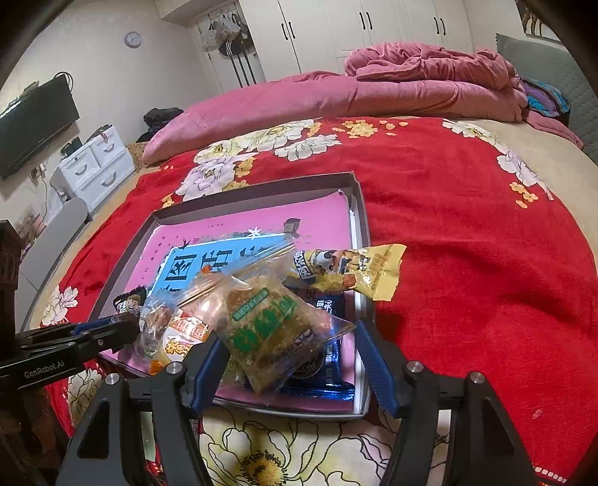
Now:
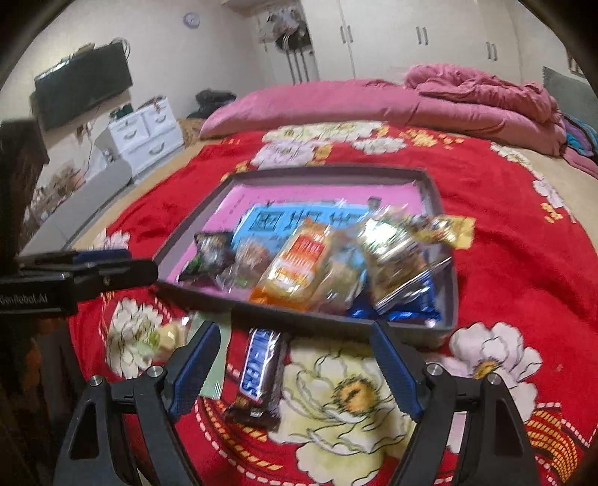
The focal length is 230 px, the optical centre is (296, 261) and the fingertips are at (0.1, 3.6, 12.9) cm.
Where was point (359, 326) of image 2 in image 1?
[257, 407]
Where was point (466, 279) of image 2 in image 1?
[405, 318]
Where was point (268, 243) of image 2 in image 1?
[174, 301]
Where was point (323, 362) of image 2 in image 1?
[229, 435]
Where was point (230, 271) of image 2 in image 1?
[139, 339]
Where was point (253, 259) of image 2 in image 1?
[155, 326]
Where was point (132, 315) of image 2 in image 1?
[83, 380]
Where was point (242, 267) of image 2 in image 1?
[145, 337]
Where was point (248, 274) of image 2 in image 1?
[152, 343]
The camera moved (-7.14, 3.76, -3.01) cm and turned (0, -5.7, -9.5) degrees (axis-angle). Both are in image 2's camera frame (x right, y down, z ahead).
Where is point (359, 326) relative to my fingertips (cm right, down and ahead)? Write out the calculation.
Match in image 1: (257, 407)
Lens distortion: too large to triangulate
Depth ~ 14.3 cm
Right of the camera ~ 4.1 cm
Down from the camera ~ 4.2 cm
From the fingertips = (right, down, depth) - fingertips = (4.1, 4.2, 14.3) - (0.1, 3.6, 12.9) = (4.0, 0.6, 1.4) cm
Between the fingers? maybe
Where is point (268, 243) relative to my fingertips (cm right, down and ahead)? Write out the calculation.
Match in image 1: (174, 301)
Lens distortion: too large to triangulate
Depth ~ 20.9 cm
Right of the camera = (x - centre x) * depth / focal length = (268 - 296) * 20.9 / 230 = -2.5 cm
Down from the camera = (y - centre y) * depth / focal length = (243 - 261) * 20.9 / 230 = -1.6 cm
From the fingertips = (right, down, depth) - fingertips = (-2.5, -1.6, 20.9) - (0.1, 3.6, 12.9) = (-2.6, -5.2, 8.0) cm
Between the fingers? no
